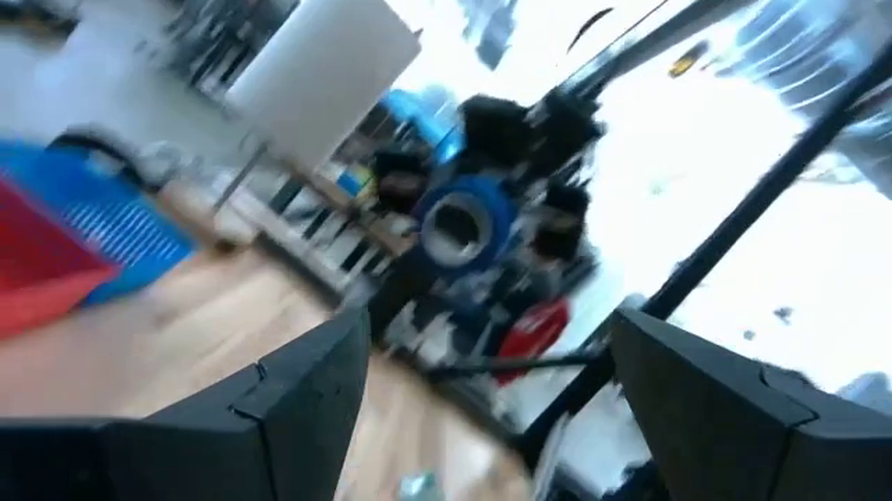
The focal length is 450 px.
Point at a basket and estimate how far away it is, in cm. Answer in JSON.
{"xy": [85, 195], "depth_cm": 45.6}
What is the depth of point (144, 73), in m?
4.33
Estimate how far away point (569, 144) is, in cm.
40.3
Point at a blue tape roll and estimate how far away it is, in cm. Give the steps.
Position in the image: (471, 188)
Edge pixels: (417, 248), (513, 205)
Size in pixels = sqrt((513 - 417)**2 + (248 - 205)**2) = 105 px
Real size ~ 7.1 cm
Depth = focal length * real size / size in pixels = 450 * 7.1 / 105 = 30.4 cm
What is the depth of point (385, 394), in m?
0.65
